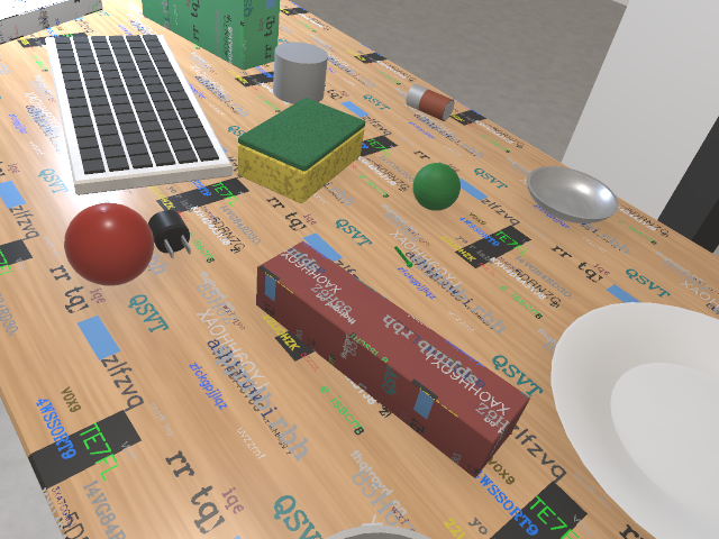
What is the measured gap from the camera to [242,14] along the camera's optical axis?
26.01 inches

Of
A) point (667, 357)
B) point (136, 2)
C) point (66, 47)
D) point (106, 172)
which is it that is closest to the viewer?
point (667, 357)

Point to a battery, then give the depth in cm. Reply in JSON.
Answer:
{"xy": [429, 102], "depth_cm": 66.5}

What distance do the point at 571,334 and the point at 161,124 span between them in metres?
0.411

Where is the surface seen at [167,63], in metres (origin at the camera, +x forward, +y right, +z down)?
(0.650, -0.212, -0.228)

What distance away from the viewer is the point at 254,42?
693 millimetres

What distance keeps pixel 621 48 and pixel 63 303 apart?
5.530 feet

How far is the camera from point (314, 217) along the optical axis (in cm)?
50.5

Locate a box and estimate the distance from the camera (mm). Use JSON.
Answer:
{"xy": [391, 356], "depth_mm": 350}

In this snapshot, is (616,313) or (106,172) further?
(106,172)

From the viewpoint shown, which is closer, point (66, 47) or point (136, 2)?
point (66, 47)

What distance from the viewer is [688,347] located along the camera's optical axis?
1.423 ft

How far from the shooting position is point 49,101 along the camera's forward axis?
1.927 ft

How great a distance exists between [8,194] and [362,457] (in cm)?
35.5

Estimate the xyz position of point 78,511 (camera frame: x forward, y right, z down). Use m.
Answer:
(0.295, -0.141, 0.122)

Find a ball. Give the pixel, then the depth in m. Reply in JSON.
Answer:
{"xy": [436, 186], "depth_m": 0.508}

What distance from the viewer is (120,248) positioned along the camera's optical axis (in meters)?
0.379

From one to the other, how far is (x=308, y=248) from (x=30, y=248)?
205mm

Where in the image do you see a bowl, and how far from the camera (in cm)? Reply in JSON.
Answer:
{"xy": [571, 194], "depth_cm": 58.6}

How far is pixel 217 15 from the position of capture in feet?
2.258

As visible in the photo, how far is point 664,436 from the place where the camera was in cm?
37.6
